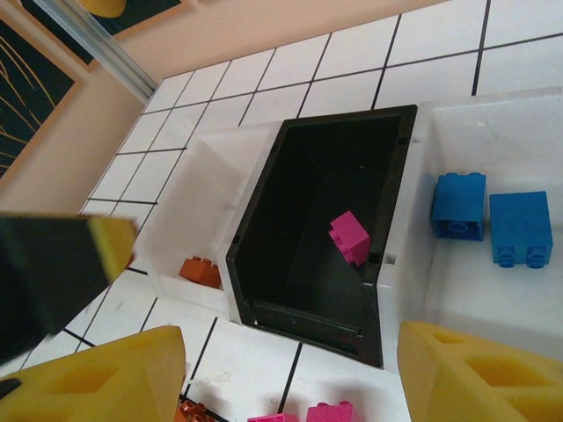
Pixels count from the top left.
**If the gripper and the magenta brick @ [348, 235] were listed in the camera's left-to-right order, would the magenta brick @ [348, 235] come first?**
No.

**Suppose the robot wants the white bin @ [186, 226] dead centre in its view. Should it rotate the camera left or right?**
Left.

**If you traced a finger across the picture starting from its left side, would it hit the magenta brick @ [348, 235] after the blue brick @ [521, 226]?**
No.

